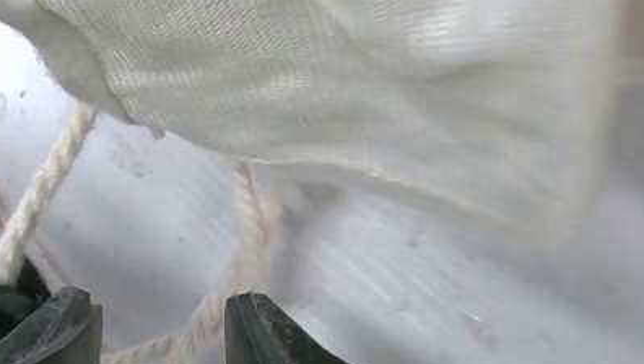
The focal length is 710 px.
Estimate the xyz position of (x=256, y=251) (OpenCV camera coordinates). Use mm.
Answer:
(-19, 20, 203)

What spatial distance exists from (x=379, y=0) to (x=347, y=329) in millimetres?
138

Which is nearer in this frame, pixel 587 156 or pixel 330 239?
pixel 587 156

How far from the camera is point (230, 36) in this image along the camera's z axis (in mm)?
91

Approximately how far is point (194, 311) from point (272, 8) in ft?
0.47

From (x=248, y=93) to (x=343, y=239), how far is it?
0.327ft

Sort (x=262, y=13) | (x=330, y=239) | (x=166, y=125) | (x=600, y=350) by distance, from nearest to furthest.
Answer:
(x=262, y=13), (x=166, y=125), (x=600, y=350), (x=330, y=239)

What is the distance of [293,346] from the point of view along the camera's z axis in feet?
0.35

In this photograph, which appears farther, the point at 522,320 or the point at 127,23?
the point at 522,320

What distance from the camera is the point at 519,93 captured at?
3.04 inches

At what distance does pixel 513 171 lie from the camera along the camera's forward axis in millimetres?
95

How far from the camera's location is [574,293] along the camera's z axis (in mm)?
176

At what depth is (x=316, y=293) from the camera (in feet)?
0.65

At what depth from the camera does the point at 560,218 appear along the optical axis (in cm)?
10.0

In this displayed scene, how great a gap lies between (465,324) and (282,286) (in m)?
0.05

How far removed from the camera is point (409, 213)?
19.0cm

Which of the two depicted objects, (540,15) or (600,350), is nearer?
(540,15)

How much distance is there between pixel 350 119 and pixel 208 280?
11.8cm

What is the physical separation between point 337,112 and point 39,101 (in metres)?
0.17

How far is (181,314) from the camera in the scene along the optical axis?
0.695 feet

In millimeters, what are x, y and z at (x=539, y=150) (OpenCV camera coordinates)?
(24, -3, 88)

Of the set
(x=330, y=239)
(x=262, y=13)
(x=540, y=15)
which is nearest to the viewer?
(x=540, y=15)

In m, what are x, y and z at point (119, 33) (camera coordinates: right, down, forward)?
(-0.027, -0.020, 0.091)
